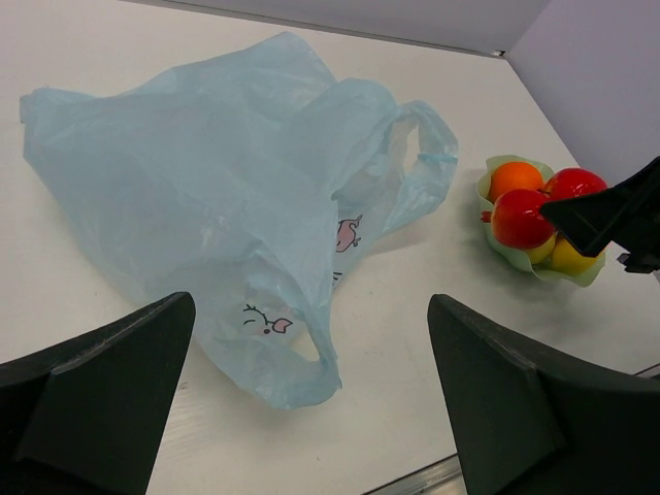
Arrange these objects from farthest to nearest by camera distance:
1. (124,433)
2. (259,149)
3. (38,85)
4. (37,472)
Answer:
1. (38,85)
2. (259,149)
3. (124,433)
4. (37,472)

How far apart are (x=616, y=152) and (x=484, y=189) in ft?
1.380

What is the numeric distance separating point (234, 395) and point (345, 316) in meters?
0.149

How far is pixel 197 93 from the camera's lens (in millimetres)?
398

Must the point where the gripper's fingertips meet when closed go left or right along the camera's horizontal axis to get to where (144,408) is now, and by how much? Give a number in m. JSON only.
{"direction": "left", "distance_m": 0.045}

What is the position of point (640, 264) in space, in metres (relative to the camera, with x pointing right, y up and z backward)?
(0.285, -0.010, -0.360)

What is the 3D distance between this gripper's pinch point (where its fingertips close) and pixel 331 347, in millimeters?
98

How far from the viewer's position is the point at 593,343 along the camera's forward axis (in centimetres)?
57.0

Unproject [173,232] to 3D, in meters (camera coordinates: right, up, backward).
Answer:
(-0.092, 0.013, -0.244)

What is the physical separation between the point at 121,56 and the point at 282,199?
1.457 ft

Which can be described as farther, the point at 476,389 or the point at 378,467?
the point at 378,467

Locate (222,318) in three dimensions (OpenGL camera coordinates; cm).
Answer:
(-7.0, -4.4, -27.3)

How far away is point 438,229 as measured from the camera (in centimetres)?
57.7

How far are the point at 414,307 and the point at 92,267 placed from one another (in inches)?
14.02

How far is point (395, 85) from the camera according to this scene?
72.4cm

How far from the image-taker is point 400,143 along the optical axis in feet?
1.553

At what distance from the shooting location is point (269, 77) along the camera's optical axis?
0.437 metres

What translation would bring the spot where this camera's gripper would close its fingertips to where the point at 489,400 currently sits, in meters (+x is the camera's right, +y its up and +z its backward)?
(0.044, -0.018, 0.054)

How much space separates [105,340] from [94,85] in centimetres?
51.9

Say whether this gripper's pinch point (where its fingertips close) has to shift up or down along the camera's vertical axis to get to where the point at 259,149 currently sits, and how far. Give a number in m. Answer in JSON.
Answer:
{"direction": "up", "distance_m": 0.099}

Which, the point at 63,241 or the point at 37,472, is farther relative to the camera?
the point at 63,241

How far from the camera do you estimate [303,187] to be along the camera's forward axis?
10.46 inches

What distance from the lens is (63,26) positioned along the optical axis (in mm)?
526

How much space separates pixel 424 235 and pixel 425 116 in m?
0.179

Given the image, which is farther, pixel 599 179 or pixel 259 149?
pixel 599 179

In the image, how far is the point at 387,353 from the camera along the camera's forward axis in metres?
0.452

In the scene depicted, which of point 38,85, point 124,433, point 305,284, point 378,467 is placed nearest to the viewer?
point 124,433
